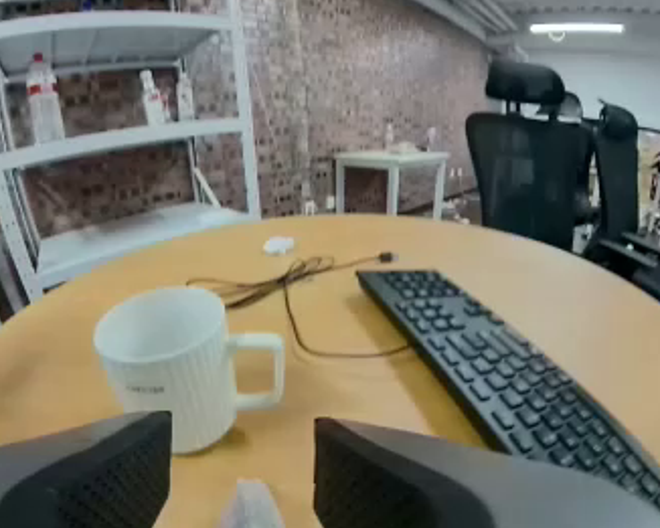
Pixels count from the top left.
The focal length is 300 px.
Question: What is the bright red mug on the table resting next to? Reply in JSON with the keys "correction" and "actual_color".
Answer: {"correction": "The mug on the table is not red.", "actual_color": "white"}

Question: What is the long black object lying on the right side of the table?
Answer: It is a black computer keyboard.

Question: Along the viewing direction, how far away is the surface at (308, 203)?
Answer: The depth of the surface at (308, 203) is 2.27 m.

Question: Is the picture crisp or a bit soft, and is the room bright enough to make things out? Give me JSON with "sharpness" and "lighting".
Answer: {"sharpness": "a bit soft", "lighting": "bright enough to see things clearly"}

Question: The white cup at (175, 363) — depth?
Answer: From where the picture was taken, the white cup at (175, 363) is about 0.14 m away.

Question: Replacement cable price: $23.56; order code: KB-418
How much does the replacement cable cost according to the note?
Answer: $23.56

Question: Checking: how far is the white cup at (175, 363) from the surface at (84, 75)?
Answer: The distance separating the white cup at (175, 363) and the surface at (84, 75) is roughly 1.67 m.

